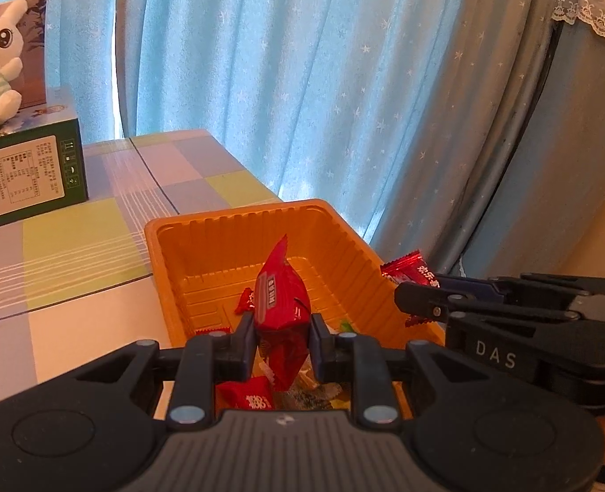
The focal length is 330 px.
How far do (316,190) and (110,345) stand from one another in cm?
79.8

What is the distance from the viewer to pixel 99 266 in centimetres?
32.5

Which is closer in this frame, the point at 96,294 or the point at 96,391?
the point at 96,391

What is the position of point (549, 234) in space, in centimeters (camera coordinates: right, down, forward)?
(81.6, -3.3, 86.7)

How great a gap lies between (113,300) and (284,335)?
254 millimetres

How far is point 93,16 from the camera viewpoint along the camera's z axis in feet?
1.36

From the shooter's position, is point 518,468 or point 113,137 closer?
point 518,468

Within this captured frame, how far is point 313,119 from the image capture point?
2.732 feet

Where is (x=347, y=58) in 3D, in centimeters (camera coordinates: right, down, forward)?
(12.0, -47.5, 74.5)

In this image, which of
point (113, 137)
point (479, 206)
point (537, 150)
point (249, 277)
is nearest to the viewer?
point (249, 277)

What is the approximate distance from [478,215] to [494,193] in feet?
0.34

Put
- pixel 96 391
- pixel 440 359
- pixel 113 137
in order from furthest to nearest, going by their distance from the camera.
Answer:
1. pixel 113 137
2. pixel 440 359
3. pixel 96 391

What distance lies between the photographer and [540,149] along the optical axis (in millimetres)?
801

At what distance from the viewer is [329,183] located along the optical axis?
96.1cm

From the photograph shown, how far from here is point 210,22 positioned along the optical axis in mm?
569

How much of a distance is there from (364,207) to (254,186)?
1.819ft

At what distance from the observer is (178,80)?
64.8cm

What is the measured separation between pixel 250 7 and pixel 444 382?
2.511 feet

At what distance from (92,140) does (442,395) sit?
737 millimetres

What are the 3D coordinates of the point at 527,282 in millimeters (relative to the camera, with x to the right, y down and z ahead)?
(134, 22, 162)

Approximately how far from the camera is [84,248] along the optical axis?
338 mm

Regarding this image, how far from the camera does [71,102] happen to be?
1.264 feet
